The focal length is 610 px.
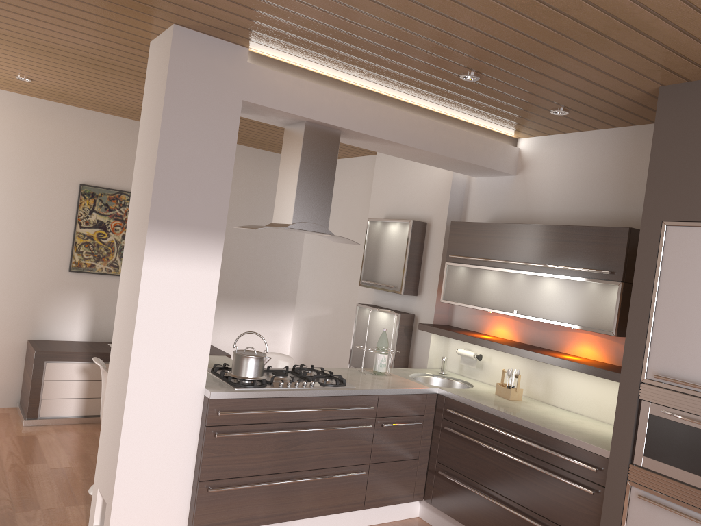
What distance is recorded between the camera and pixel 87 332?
562cm

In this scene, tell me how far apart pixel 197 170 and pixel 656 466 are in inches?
102

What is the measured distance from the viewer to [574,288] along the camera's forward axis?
354 centimetres

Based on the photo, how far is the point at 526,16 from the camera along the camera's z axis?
2.35m

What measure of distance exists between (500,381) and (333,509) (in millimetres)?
1496

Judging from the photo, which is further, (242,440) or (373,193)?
(373,193)

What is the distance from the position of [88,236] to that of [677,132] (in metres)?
4.78

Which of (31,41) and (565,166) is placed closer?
(31,41)

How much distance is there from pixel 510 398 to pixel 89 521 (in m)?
2.59

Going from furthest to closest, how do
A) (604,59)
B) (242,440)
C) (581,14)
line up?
(242,440)
(604,59)
(581,14)

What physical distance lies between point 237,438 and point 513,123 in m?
2.61

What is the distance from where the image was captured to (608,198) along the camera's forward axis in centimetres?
376

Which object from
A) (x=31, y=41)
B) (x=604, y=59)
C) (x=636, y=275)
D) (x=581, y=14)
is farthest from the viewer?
(x=31, y=41)

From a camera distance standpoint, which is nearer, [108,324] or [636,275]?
[636,275]

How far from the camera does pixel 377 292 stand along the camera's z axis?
536 centimetres

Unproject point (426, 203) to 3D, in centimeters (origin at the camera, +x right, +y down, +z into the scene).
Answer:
(62, -48, 494)

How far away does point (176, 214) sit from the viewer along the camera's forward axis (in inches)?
119

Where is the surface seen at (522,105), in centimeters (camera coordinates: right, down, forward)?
(101, -92, 355)

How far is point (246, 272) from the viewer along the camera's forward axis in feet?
21.2

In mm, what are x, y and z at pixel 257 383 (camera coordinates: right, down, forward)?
(-525, 680, 3435)

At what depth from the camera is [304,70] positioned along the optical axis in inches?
134

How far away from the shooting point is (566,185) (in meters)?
4.03

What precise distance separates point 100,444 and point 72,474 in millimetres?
1070
